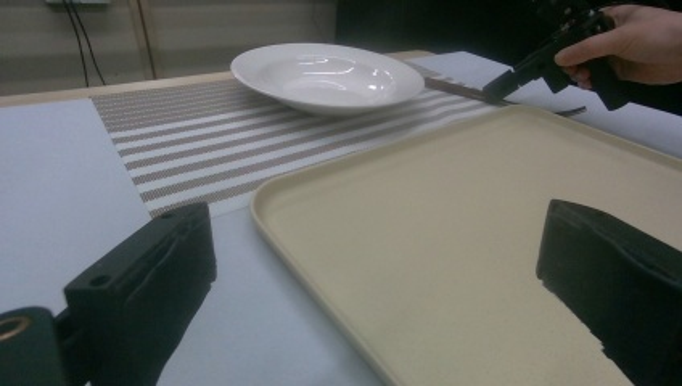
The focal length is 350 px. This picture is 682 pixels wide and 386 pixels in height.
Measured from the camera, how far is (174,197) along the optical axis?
0.241m

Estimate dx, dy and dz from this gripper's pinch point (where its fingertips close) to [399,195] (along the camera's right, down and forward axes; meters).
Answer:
(0.034, -0.006, 0.149)

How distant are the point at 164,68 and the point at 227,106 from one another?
1235mm

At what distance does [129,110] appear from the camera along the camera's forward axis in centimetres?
34.1

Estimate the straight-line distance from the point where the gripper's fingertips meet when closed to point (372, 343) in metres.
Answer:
0.080

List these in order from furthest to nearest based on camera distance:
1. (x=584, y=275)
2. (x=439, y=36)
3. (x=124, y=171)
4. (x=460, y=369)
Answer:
(x=439, y=36) → (x=124, y=171) → (x=460, y=369) → (x=584, y=275)

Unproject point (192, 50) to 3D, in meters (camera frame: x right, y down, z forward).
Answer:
(-0.606, -0.580, 1.412)

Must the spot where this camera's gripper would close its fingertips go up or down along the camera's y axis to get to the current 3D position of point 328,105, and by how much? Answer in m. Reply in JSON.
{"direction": "up", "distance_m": 0.086}

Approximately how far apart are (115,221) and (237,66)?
0.729 ft

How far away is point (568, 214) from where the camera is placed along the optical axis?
3.15 inches

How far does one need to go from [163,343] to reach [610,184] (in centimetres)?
36.5

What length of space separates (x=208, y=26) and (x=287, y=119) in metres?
1.302

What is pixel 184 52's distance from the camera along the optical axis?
4.574ft

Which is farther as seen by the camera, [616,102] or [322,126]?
[616,102]

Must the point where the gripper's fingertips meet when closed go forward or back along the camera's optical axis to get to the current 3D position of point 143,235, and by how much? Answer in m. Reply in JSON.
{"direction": "back", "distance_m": 0.044}

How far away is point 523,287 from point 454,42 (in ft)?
3.256

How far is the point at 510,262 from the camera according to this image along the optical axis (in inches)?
8.49

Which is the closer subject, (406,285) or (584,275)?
(584,275)

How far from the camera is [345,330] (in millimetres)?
158

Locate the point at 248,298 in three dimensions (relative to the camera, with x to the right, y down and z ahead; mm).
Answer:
(-48, 54, 181)

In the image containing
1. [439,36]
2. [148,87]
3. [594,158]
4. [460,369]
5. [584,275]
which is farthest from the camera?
[439,36]

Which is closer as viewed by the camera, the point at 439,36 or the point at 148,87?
the point at 148,87

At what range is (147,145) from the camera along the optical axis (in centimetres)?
29.2

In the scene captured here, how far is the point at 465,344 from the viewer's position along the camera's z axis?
0.168m

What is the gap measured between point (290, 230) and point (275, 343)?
74 millimetres

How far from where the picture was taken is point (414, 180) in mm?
281

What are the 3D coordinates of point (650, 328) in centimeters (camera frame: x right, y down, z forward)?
(5.6, 2.4, 6.3)
